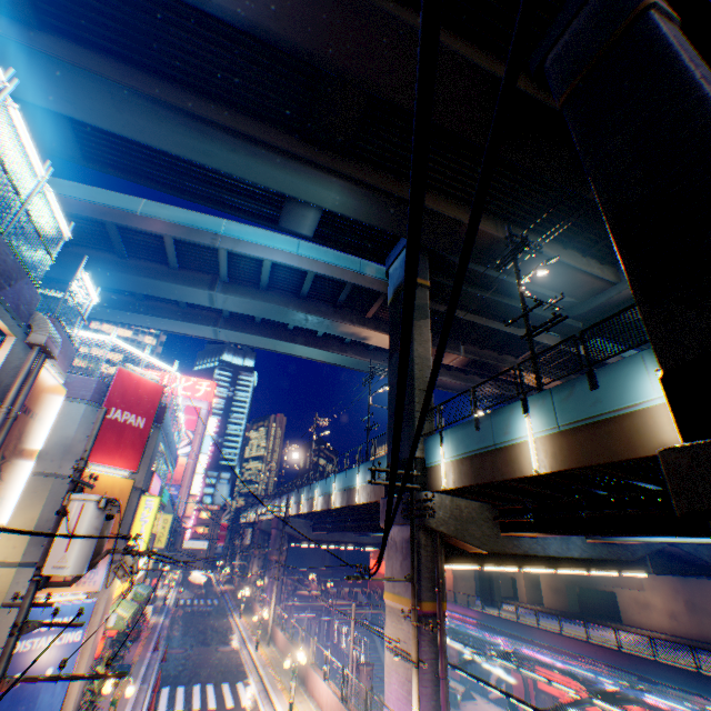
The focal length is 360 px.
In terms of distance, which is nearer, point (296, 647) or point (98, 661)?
point (98, 661)

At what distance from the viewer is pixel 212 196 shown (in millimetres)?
22641

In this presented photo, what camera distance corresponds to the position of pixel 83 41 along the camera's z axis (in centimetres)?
1562

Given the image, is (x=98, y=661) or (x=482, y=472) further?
(x=98, y=661)

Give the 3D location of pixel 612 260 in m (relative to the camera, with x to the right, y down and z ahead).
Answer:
(18.29, -6.75, 25.28)

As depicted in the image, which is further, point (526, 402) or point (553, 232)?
point (553, 232)

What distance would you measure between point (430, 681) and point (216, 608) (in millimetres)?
34021

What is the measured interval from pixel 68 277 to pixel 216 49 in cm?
1988

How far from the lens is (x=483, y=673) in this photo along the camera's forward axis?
36.3 m

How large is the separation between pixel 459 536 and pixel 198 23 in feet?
80.3

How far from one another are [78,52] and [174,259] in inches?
474

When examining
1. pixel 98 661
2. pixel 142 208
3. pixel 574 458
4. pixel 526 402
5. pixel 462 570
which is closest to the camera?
pixel 574 458

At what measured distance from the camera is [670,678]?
75.3 ft

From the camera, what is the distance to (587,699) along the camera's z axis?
57.7 feet

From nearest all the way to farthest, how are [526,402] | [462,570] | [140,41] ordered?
[526,402] < [140,41] < [462,570]

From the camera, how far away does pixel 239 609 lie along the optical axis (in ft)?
123

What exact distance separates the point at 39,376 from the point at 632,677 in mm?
33774

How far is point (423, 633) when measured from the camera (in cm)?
1407

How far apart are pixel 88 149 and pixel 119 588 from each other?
23769 millimetres

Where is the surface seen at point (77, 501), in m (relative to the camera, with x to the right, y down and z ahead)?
(-6.37, 3.34, 8.13)

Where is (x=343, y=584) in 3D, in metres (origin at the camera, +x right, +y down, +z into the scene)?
(-1.95, 38.42, 59.53)

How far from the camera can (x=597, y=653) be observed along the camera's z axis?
27156mm

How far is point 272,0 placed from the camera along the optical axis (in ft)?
42.2
